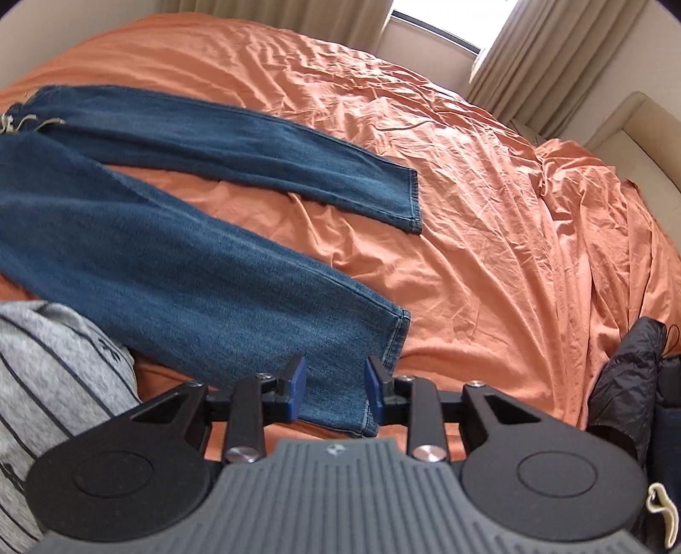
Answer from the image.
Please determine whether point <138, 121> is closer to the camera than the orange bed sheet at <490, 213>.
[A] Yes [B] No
A
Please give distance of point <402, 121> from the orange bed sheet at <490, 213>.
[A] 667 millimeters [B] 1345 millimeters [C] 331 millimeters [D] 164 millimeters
C
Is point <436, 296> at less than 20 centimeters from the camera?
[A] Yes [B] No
B
